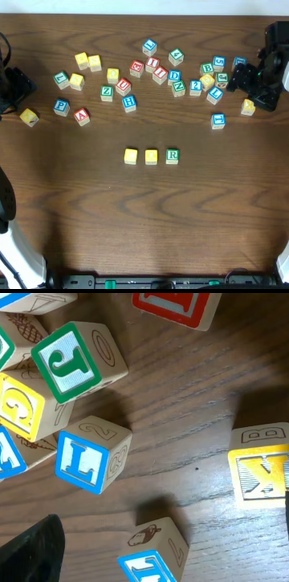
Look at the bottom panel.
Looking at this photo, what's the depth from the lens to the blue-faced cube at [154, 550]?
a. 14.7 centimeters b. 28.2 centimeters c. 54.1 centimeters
a
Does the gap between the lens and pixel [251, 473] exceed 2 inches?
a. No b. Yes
b
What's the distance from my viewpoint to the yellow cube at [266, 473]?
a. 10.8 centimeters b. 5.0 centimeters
a
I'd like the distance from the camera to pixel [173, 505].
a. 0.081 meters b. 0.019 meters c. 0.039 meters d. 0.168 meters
d
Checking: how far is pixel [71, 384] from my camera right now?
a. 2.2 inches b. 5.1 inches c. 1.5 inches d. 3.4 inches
b
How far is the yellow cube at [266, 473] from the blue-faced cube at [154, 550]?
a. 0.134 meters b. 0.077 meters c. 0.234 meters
b
